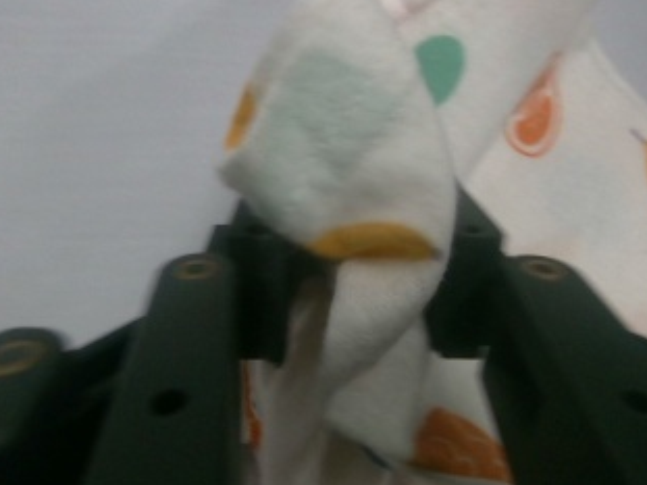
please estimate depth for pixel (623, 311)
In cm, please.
Maybe 12.1 cm.

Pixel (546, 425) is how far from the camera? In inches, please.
Approximately 2.3 in.

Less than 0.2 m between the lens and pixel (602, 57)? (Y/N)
Y.

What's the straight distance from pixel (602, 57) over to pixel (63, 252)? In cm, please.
I get 17.1 cm.

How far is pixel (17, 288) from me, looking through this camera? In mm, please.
Depth: 89 mm.

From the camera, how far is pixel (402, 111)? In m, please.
About 0.076 m.

